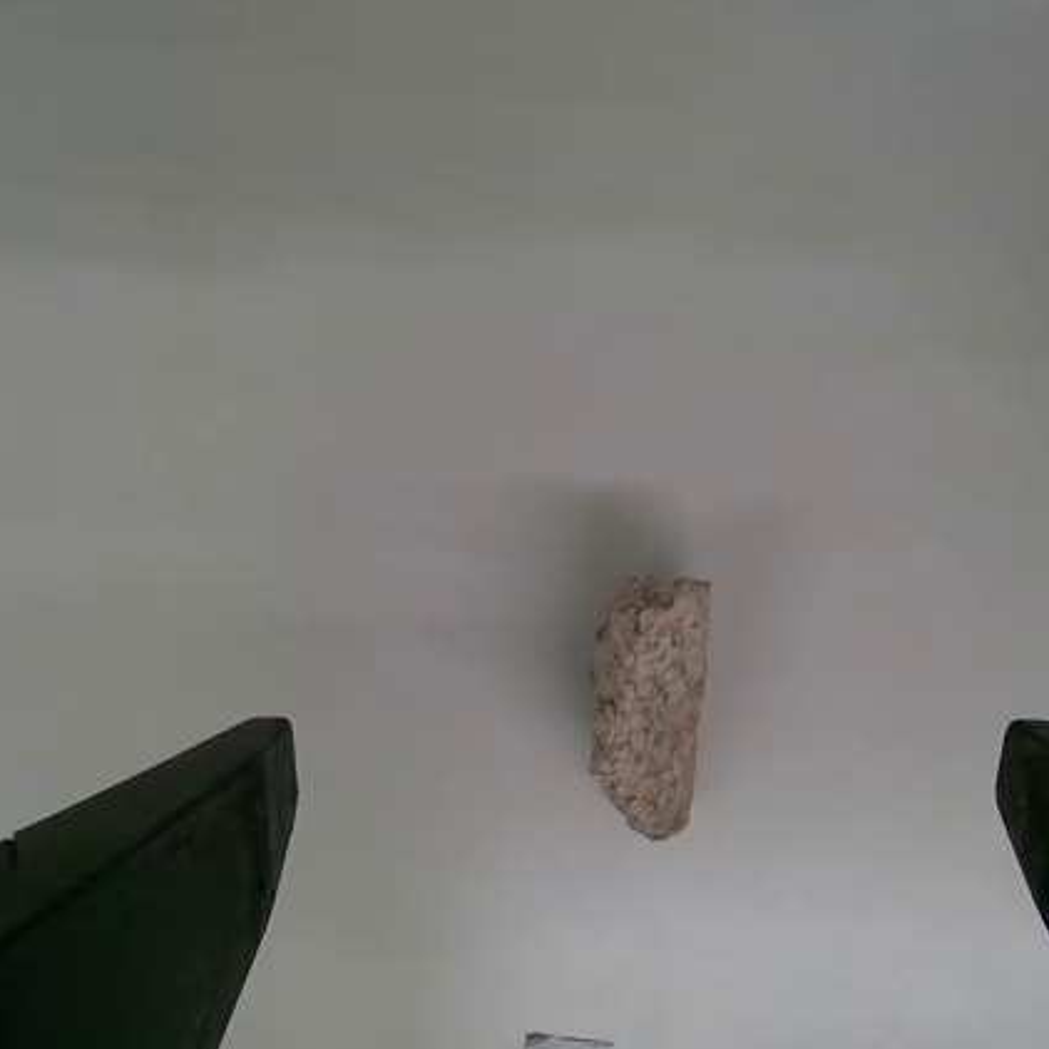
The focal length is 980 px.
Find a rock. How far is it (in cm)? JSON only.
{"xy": [659, 622], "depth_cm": 21.4}
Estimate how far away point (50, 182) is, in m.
0.228
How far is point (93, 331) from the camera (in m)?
0.233
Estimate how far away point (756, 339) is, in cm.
24.6
